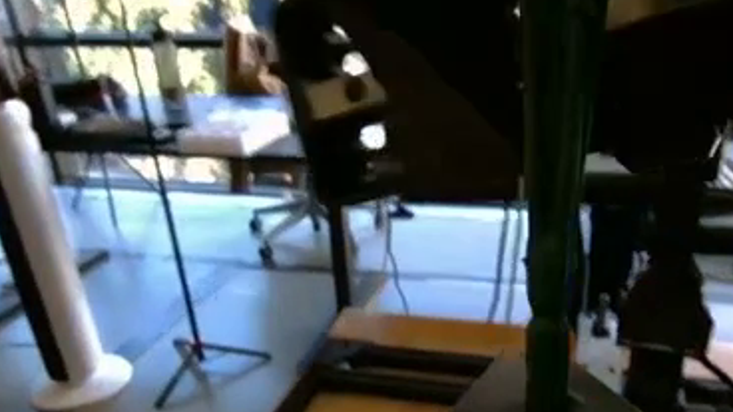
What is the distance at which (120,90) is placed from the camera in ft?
8.764

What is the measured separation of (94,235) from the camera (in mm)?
3606

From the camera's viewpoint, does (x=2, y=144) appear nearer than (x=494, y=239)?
Yes

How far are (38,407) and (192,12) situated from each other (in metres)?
2.091

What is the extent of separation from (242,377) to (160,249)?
1.298 m

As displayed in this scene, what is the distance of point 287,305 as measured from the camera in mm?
2759

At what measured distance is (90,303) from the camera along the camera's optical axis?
2917 millimetres

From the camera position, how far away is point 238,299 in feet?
9.365

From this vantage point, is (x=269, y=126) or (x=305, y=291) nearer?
(x=269, y=126)

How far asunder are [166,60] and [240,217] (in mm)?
1166

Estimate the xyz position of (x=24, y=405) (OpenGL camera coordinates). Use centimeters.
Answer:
(-109.8, -65.6, -225.2)

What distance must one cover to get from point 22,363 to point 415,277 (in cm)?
149.0

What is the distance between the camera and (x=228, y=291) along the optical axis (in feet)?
9.590

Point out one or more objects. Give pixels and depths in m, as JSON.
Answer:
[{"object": "green stem", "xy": [546, 202], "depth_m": 0.078}]

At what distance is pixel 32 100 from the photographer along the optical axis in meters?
2.228

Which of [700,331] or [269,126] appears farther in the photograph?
[269,126]

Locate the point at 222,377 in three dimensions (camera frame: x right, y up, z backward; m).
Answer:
(-0.493, -0.599, -2.308)

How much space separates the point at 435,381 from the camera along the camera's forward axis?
27.64 inches
